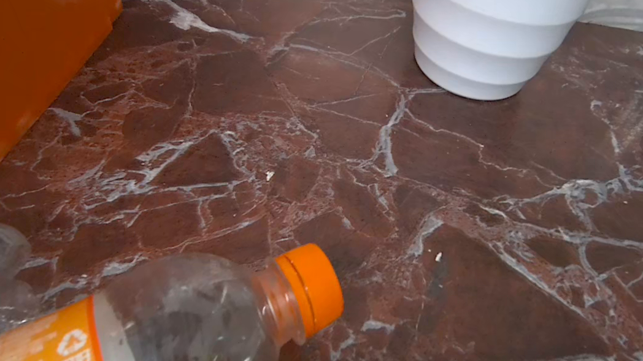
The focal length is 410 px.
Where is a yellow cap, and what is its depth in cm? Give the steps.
Pixel: (303, 264)
Edge pixels: (295, 295), (336, 278)
Apparent span = √((336 - 295)² + (295 - 278)²) = 44 px
Actual span ≈ 1.6 cm
Distance from the camera = focal length · actual span / apparent span = 410 · 1.6 / 44 = 14.9 cm
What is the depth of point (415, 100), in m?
0.297
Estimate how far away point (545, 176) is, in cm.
26.6
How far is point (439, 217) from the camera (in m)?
0.232
